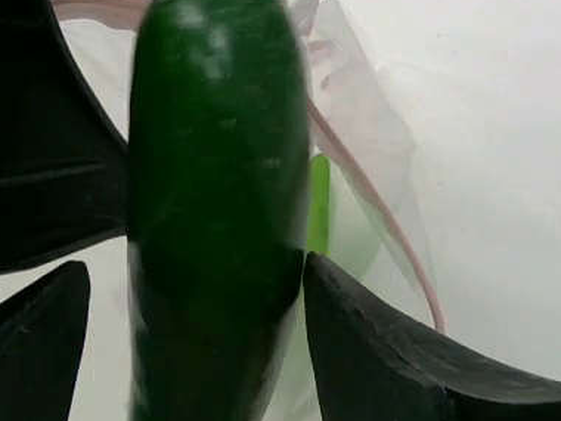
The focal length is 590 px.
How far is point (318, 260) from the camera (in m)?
0.138
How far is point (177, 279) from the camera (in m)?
0.131
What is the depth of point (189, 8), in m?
0.120
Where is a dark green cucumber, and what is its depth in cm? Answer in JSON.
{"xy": [217, 141], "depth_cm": 12.0}
